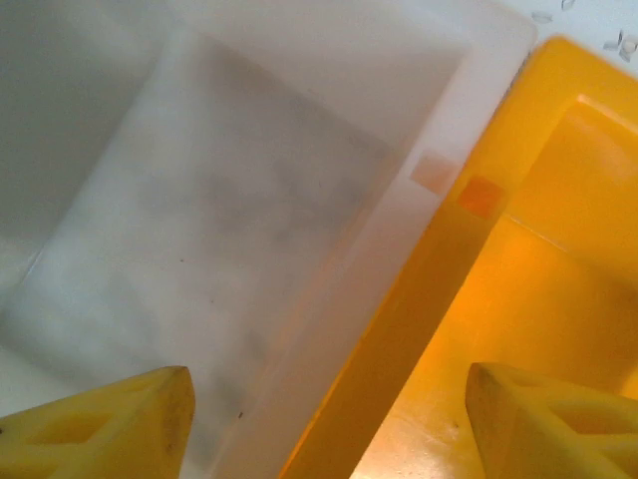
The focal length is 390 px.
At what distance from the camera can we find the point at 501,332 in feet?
0.486

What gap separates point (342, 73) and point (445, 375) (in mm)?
124

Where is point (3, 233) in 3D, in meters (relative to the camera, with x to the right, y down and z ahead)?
(-0.127, -0.003, 0.153)

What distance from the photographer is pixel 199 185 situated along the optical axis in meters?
0.153

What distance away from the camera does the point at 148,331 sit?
0.497ft

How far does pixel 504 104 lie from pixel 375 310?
0.152ft

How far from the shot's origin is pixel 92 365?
152mm

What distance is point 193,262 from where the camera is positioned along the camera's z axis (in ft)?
0.499

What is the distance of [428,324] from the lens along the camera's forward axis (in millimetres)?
72

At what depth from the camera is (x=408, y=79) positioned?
0.152 m

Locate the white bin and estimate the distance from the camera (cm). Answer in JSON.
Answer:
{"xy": [230, 200], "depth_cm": 15.2}

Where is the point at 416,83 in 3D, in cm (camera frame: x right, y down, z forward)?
(3.7, -6.2, 15.2)

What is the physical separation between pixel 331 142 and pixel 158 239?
78mm

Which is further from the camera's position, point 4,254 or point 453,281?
point 4,254

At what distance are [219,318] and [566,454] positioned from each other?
0.121m

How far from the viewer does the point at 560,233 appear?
0.136 metres

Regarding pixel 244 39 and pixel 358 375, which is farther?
pixel 244 39
